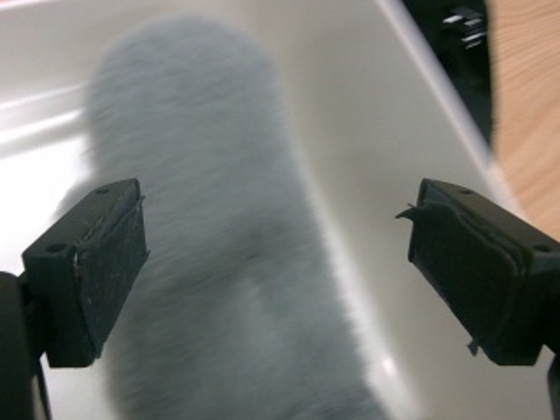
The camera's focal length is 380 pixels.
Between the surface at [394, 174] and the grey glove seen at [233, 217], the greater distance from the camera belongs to the surface at [394, 174].
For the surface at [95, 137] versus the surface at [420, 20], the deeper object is the surface at [420, 20].
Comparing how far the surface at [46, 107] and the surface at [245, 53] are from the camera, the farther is the surface at [245, 53].
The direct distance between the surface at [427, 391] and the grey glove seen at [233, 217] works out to 14.0 centimeters.
